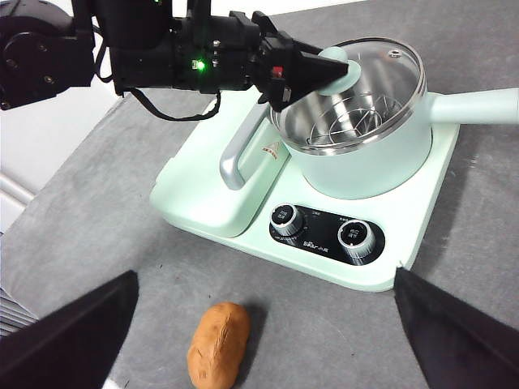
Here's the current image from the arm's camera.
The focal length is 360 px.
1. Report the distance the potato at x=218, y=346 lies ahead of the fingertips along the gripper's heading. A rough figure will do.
19 centimeters.
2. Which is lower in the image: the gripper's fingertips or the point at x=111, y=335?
The point at x=111, y=335.
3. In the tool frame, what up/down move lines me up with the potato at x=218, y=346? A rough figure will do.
21 centimeters down.
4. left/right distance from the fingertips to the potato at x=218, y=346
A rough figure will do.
5 centimeters to the left.
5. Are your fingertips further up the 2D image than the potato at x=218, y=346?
Yes.
